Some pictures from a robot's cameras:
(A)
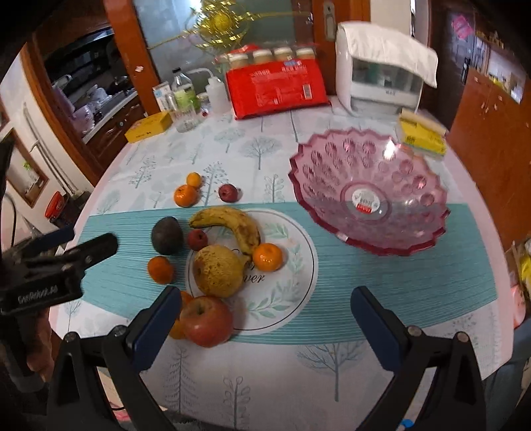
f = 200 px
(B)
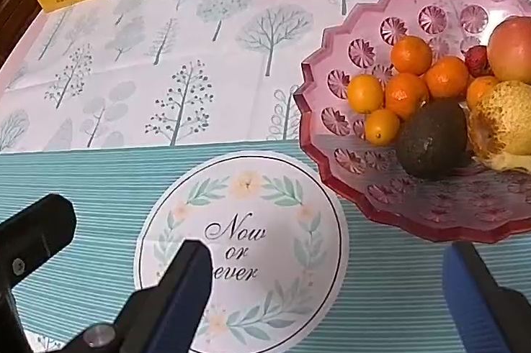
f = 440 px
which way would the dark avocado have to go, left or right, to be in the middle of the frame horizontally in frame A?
Right.
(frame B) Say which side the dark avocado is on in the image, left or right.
Right.
